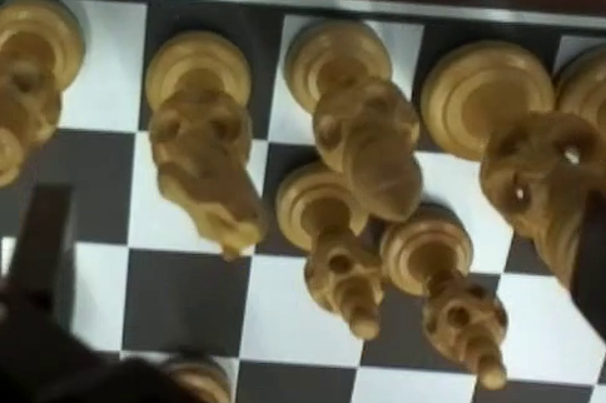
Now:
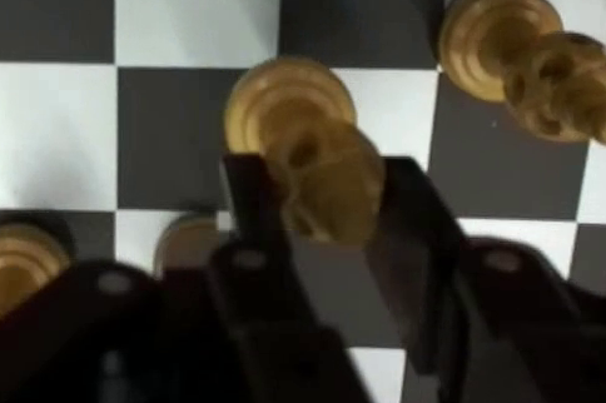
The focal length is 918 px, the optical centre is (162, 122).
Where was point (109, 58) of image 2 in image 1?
[123, 241]
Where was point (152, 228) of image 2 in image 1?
hidden
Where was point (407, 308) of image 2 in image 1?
on the gripper
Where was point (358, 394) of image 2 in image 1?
on the gripper
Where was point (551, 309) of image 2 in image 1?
on the gripper
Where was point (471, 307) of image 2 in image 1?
on the gripper
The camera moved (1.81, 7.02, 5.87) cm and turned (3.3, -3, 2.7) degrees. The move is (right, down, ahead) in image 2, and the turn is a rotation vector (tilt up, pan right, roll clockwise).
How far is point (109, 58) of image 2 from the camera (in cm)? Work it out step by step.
In image 1: (123, 241)
Lens distortion: small
Corrected for the turn = (123, 241) rotated by (-3.3, 3, -2.7) degrees = (178, 296)
Parallax in y = 296 - 58 = 238 px
Pixels from centre = 296 - 122 = 174 px
Depth = (focal length * move down - pixels from centre * move ahead) / parallax = (918 * 7.02 - 174 * 5.87) / 238 = (6444.36 - 1021.38) / 238 = 5422.98 / 238 = 22.8 cm
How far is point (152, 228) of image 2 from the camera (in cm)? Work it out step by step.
In image 1: hidden, so can't triangulate
Estimated depth ~ 24.4 cm
